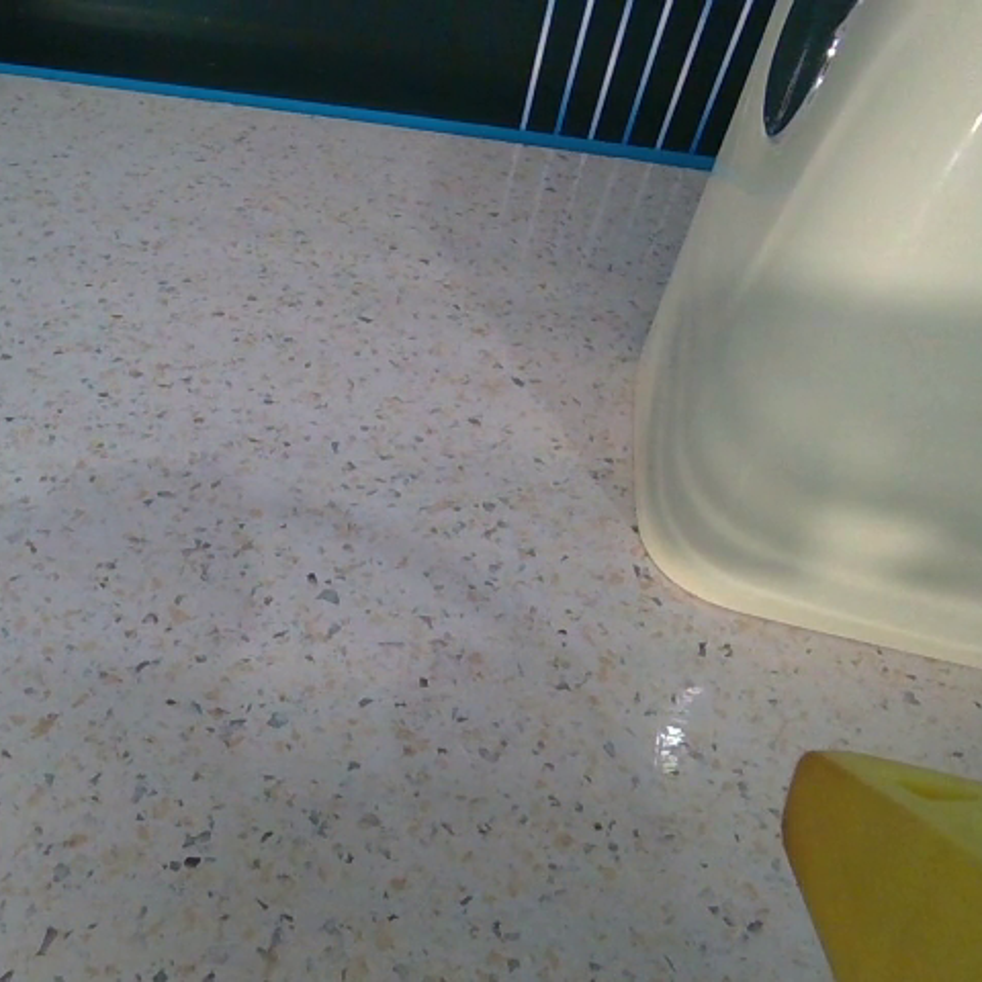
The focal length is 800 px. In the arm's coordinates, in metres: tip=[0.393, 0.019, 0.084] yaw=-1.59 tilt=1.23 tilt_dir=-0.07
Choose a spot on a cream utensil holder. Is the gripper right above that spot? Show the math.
Cream utensil holder: pixel (864, 369)
Spot straight below the gripper: (338, 965)
Gap right in the image ≈ 0.093 m
Gap up in the image ≈ 0.084 m
Image right, in the arm's axes = (cos(yaw), sin(yaw)) = (cos(-1.59), sin(-1.59)) = (-0.019, -1.000)
Image up, in the arm's axes = (-sin(yaw), cos(yaw)) = (1.000, -0.019)
Move = gap right * image right + gap up * image up = 0.093 * (-0.019, -1.000) + 0.084 * (1.000, -0.019) = (0.082, -0.095) m
Goal = tip + move = (0.393, 0.019) + (0.082, -0.095) = (0.475, -0.076) m
Length of the move = sqrt(0.082^2 + (-0.095)^2) = 0.125 m
Lined up (within 0.02 m)? 0.125 >= 0.02, so no
